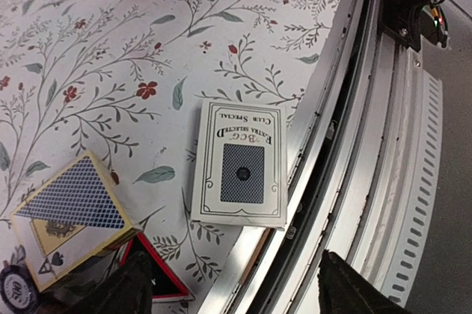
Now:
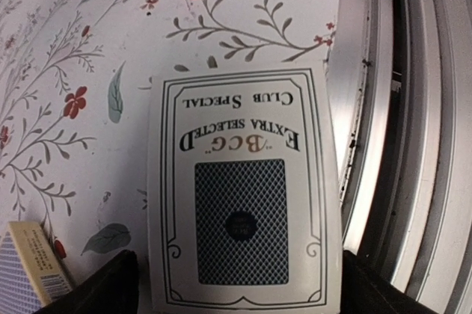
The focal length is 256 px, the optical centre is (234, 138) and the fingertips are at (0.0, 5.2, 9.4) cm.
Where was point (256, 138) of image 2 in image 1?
[252, 136]
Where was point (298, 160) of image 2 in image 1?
[270, 148]
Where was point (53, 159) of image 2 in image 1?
[123, 120]
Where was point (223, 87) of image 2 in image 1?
[239, 111]
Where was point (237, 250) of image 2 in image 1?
[240, 184]
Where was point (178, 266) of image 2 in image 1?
[210, 192]
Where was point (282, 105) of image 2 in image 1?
[265, 124]
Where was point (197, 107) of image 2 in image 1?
[226, 118]
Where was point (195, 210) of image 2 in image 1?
[222, 164]
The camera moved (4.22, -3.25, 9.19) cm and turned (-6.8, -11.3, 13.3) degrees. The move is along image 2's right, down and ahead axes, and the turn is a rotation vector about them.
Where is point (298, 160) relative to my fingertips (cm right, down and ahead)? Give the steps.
In image 1: (270, 148)
Lens distortion: small
With the camera's turn undone = (270, 148) rotated by (6.8, 11.3, -13.3) degrees = (321, 102)
Disparity in y = 102 - 160 = -58 px
Pixels from centre = 102 - 138 = -36 px
Depth = (focal length · move down - pixels from centre · move ahead) / disparity = (256 · (-3.25) - (-36) · 9.19) / (-58) = (-832 - (-330.84)) / (-58) = -501.16 / (-58) = 8.6 cm
Right of the camera = (x - centre x) · depth / focal length = (298 - 234) · 8.6 / 256 = 2.1 cm
Down from the camera = (y - centre y) · depth / focal length = (160 - 138) · 8.6 / 256 = 0.7 cm
Offset = (right, down, depth) - fingertips = (2.1, 0.7, 8.6) - (0.0, 5.2, 9.4) = (2.1, -4.5, -0.8) cm
Between the fingers? no
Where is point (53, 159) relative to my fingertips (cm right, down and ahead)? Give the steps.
In image 1: (123, 120)
Lens distortion: too large to triangulate
Estimated depth ≈ 11.3 cm
Right of the camera ≈ -9.7 cm
Down from the camera ≈ 1.1 cm
Offset = (right, down, depth) - fingertips = (-9.7, 1.1, 11.3) - (0.0, 5.2, 9.4) = (-9.7, -4.1, 1.9) cm
Between the fingers? no
